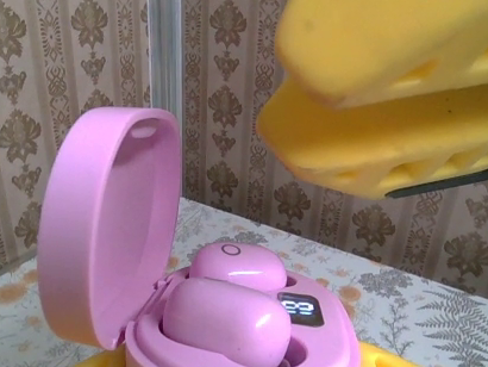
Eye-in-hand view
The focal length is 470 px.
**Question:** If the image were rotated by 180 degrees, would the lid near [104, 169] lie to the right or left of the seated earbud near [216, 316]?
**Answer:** Right.

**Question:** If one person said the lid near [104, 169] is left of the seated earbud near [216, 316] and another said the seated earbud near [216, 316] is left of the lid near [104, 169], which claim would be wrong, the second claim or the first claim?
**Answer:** The second claim.

